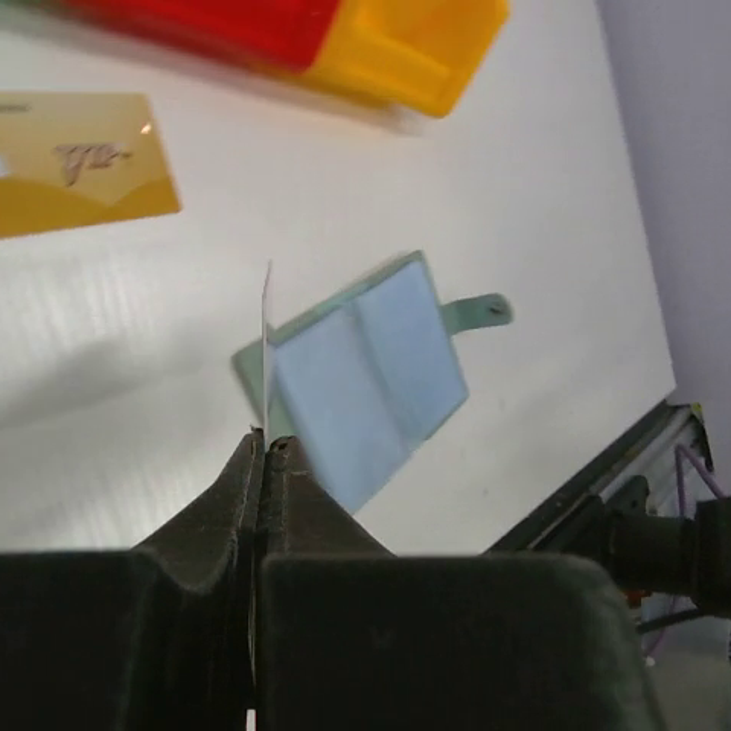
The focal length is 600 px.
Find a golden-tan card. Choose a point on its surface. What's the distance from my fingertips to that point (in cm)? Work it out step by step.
Where the fingertips would meet: pixel (278, 448), depth ≈ 14.9 cm
Golden-tan card: pixel (54, 160), depth ≈ 23.2 cm
Forward = object depth - fingertip depth = 23.2 - 14.9 = 8.3 cm
Right of the fingertips ≈ -9.2 cm
Down from the fingertips ≈ -10.2 cm
Distance = √(forward² + right² + down²) = √(8.3² + (-9.2)² + (-10.2)²) = 16.0 cm
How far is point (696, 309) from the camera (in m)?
0.69
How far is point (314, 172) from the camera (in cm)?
32.9
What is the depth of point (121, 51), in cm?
25.8
